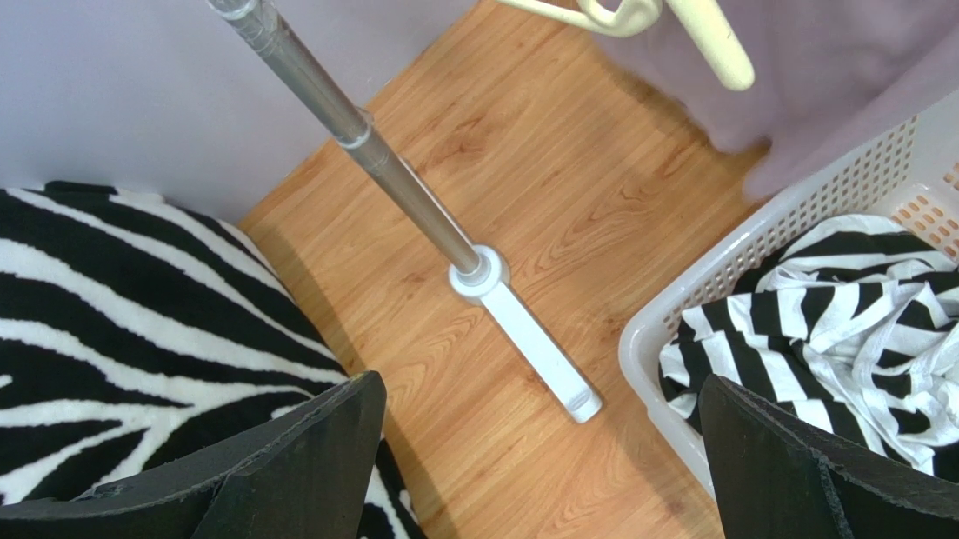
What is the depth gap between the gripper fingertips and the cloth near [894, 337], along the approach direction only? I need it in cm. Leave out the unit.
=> 15.3
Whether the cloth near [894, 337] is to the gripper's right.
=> Yes
